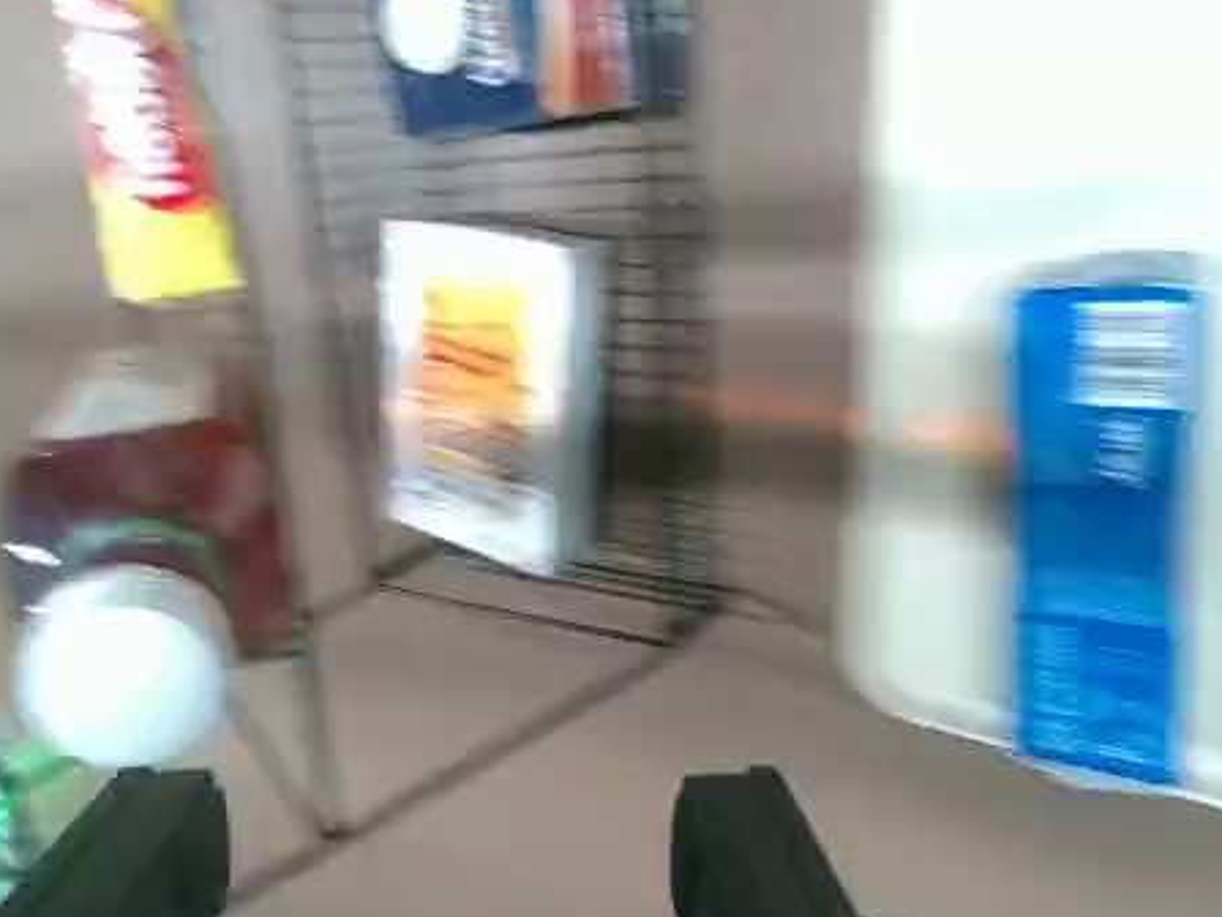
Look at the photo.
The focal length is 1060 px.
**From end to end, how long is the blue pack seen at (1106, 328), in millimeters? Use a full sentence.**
The overall length of the blue pack seen at (1106, 328) works out to 183 mm.

